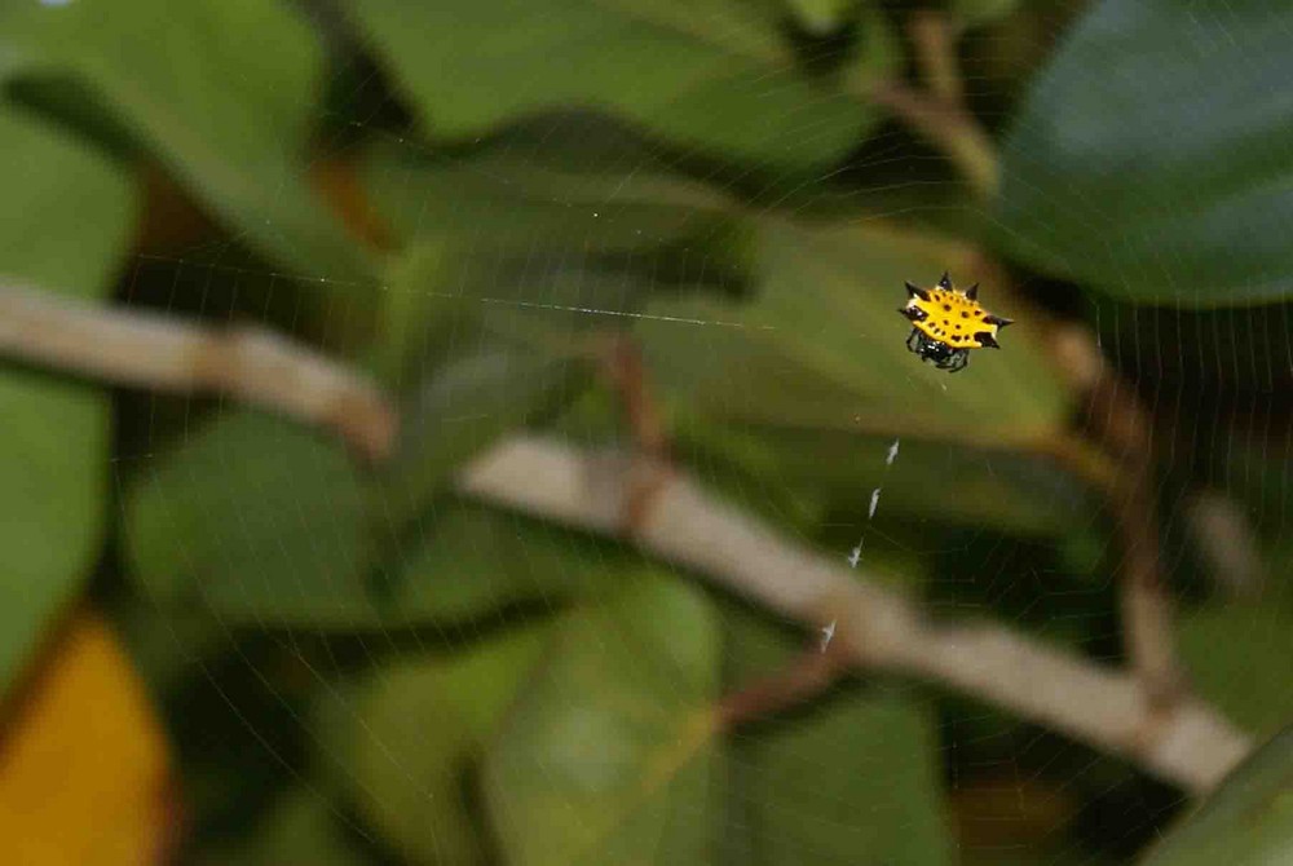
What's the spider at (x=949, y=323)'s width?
1.0cm
